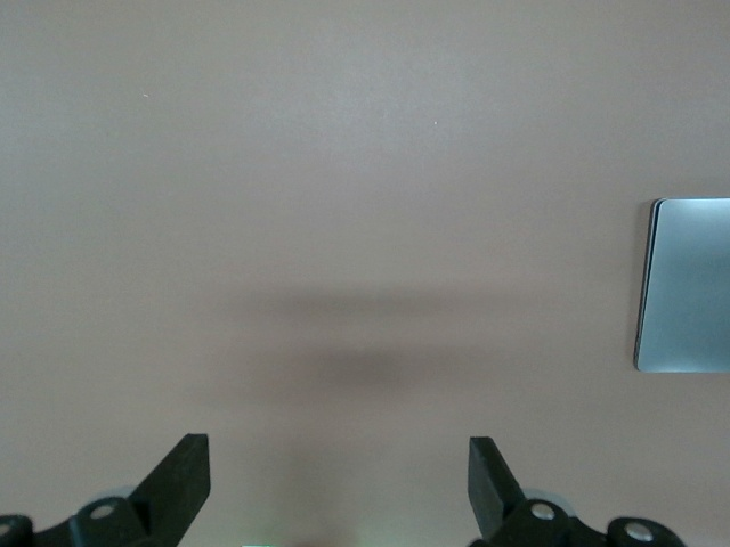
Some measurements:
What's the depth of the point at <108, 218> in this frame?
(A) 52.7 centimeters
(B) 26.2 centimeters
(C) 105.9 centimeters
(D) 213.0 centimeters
(A)

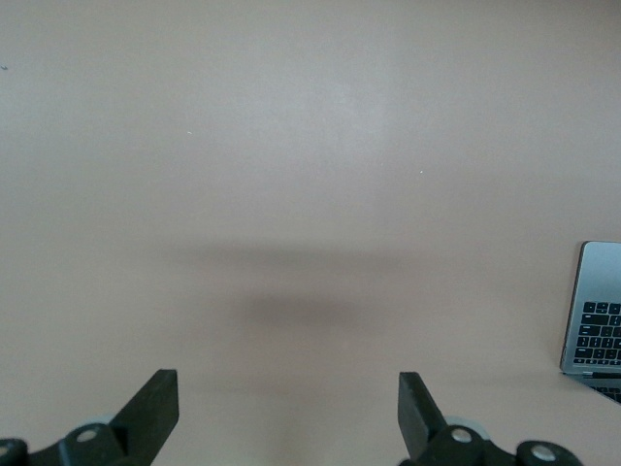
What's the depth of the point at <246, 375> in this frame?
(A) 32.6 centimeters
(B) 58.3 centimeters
(B)

